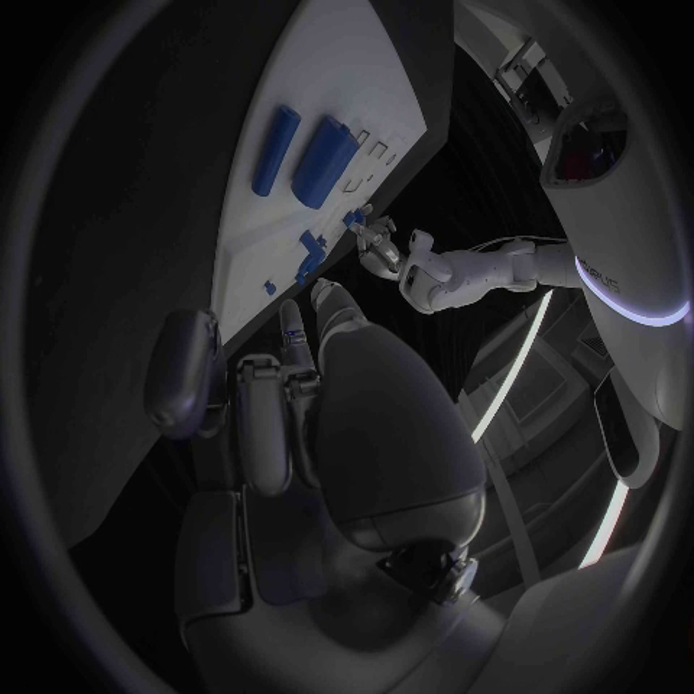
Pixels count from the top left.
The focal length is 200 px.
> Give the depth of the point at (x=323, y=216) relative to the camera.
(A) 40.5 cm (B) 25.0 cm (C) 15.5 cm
(B) 25.0 cm
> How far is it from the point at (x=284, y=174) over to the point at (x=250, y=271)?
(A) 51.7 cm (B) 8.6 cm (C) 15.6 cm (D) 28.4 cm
(B) 8.6 cm
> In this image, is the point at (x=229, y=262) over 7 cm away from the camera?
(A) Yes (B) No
(A) Yes
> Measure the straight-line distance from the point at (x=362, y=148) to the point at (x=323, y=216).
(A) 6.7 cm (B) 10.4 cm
(B) 10.4 cm
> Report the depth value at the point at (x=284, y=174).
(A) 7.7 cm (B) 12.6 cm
(B) 12.6 cm
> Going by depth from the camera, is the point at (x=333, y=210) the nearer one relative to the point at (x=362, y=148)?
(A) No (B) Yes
(A) No
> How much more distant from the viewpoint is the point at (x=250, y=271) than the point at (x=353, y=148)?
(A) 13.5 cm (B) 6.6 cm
(B) 6.6 cm
